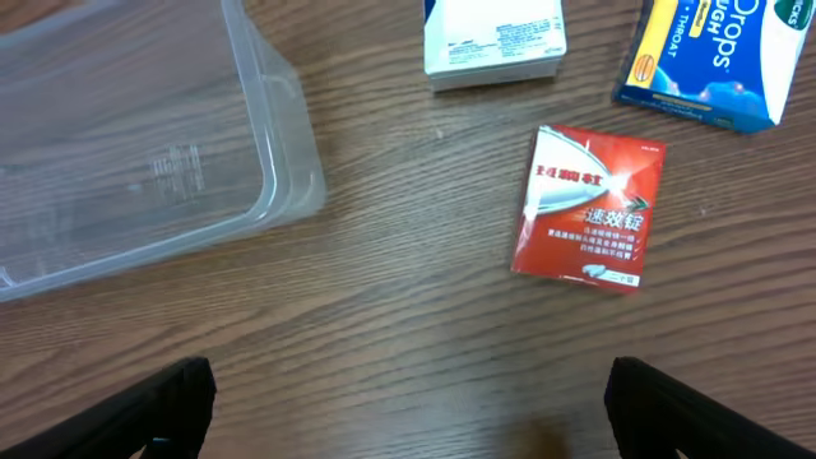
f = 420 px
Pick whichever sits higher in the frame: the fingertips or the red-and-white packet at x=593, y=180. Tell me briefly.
In the frame, the red-and-white packet at x=593, y=180 appears higher than the fingertips.

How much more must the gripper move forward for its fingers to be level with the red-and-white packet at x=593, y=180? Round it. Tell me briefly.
15 centimetres in the pointing direction.

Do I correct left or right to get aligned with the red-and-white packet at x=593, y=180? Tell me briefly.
Should be right.

